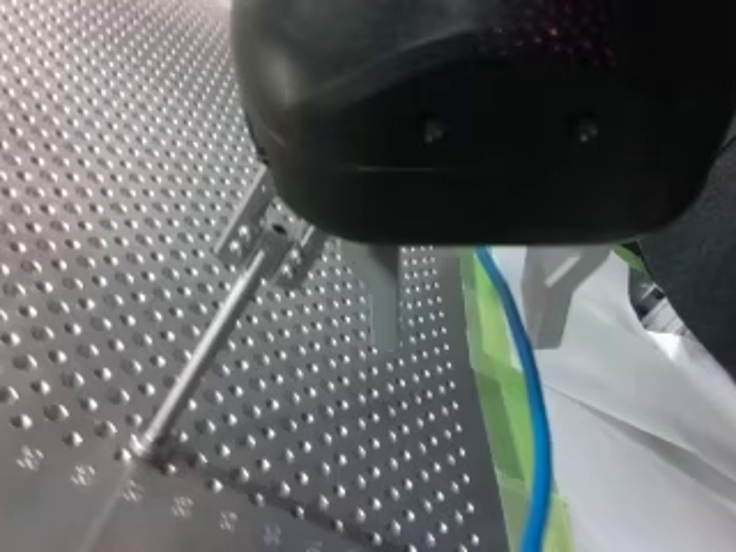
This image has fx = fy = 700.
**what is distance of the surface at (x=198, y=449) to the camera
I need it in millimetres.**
Roughly 313 mm.

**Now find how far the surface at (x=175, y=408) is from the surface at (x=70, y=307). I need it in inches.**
Roughly 3.6 in.

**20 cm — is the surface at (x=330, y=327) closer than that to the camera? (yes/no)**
No.

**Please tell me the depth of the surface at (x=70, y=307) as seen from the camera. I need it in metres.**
Roughly 0.340 m.

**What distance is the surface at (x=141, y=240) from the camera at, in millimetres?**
Roughly 412 mm.

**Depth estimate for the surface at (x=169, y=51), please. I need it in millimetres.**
Roughly 638 mm.

